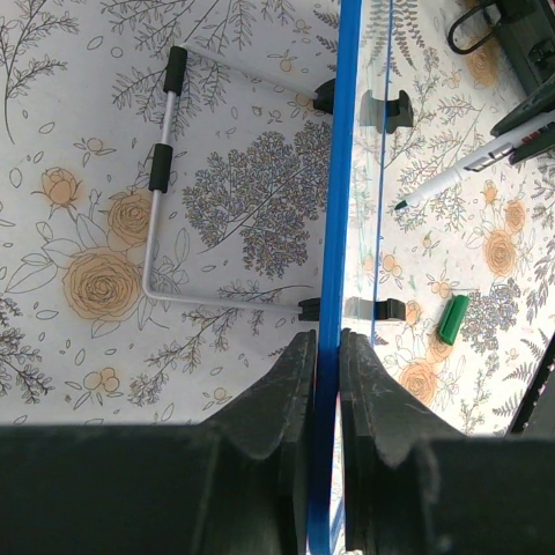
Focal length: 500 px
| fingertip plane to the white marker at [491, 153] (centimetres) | 11.8 |
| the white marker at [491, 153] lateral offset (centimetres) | right: 7.5 |
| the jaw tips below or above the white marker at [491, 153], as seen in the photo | below |
